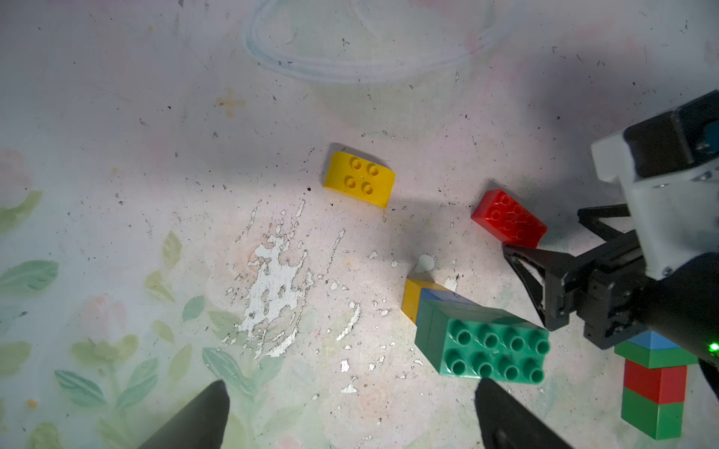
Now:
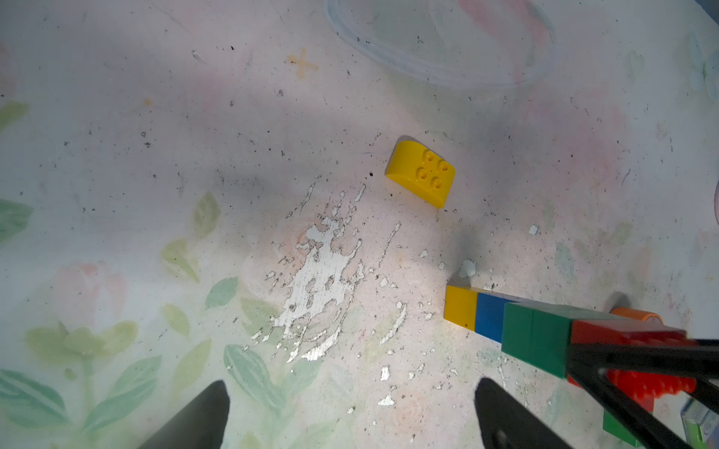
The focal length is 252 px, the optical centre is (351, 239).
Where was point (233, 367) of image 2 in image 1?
[211, 365]
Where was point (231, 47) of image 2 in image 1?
[169, 107]
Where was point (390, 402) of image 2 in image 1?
[352, 390]
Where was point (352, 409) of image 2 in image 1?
[316, 395]
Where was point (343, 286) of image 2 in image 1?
[294, 293]
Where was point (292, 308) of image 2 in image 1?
[252, 315]
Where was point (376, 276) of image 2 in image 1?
[326, 281]
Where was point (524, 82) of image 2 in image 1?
[482, 49]
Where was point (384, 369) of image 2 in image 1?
[344, 362]
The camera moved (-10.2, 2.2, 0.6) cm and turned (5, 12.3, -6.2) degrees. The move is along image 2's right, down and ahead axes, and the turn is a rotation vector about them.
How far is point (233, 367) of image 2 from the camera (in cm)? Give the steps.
Same point in image 1: (211, 365)
Lens distortion: small, but non-square pixels can throw off triangulation
Depth by eye ~ 18.6 cm
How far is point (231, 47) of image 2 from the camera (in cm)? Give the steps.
Same point in image 1: (169, 107)
Lens distortion: small, but non-square pixels can throw off triangulation
Depth by eye ~ 18.4 cm
